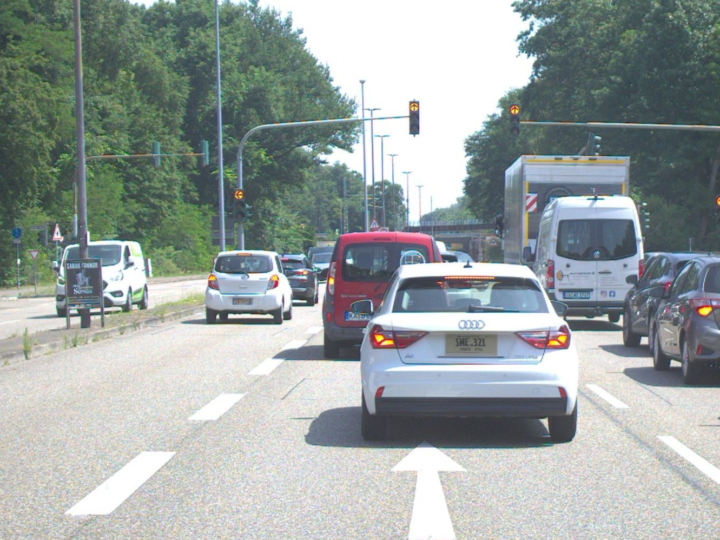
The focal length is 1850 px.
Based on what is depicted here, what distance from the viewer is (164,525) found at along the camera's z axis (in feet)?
33.6

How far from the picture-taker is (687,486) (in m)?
11.8

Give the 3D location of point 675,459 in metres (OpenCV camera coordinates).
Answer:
(2.28, 1.36, 13.34)

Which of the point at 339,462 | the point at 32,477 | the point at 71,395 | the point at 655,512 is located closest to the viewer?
the point at 655,512

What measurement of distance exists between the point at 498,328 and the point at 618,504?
3.12 metres

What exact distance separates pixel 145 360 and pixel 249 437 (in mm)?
10027

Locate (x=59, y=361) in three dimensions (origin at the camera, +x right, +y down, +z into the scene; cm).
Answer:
(-395, 120, 2451)

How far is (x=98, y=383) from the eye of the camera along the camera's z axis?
20.5m

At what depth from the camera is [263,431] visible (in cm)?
1532

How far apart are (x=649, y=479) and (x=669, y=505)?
1252 millimetres

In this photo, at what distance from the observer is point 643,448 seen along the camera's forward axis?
14277 millimetres

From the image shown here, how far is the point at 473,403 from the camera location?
550 inches

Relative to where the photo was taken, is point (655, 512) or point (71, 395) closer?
point (655, 512)

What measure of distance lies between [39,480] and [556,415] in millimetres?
4089

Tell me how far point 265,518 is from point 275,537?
2.02 ft

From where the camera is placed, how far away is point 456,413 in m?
14.0

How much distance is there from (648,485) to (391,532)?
2499 millimetres

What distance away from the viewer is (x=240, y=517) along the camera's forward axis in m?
10.6

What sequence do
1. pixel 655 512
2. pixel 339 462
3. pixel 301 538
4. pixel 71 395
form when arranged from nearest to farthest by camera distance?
pixel 301 538 < pixel 655 512 < pixel 339 462 < pixel 71 395

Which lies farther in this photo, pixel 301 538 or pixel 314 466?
pixel 314 466

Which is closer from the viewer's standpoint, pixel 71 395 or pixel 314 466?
pixel 314 466

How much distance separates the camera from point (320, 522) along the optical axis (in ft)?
33.7

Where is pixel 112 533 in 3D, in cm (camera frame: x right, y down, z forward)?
(-132, 139, 989)
